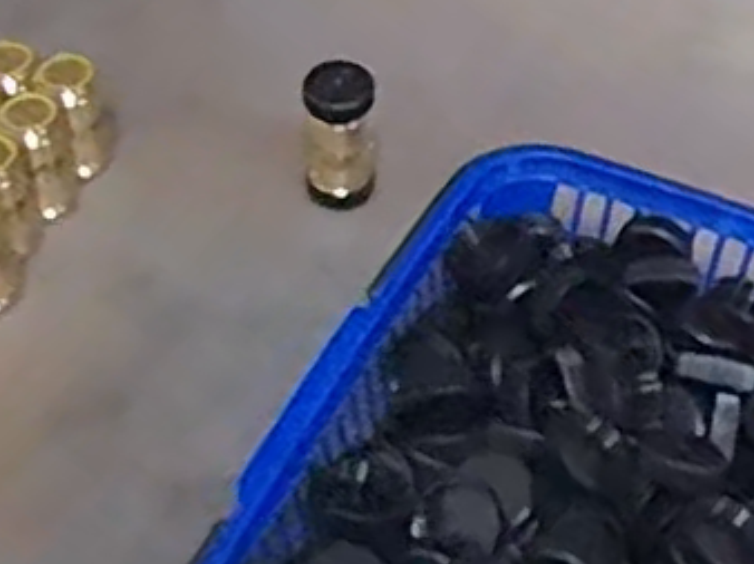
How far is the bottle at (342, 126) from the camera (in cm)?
67.2
